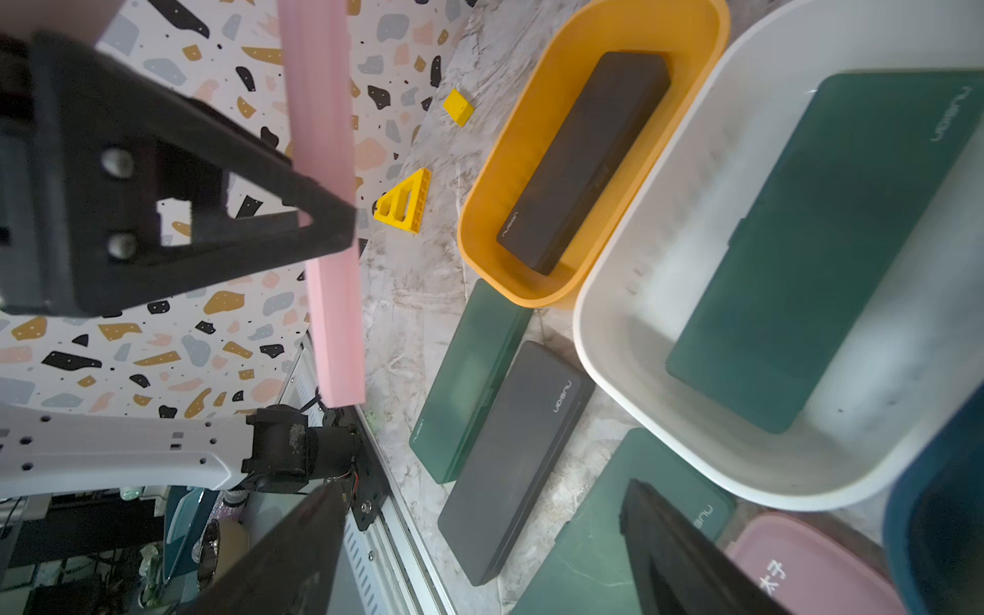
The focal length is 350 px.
Which way does the white bin seen at (876,400) travel if it's shoved outward, away from the photo's middle, left or right?
A: right
B: left
Answer: A
Which side, left or right, should the arm veer to deliberately nudge the white bin seen at (876,400)?
A: left
B: right
Answer: B
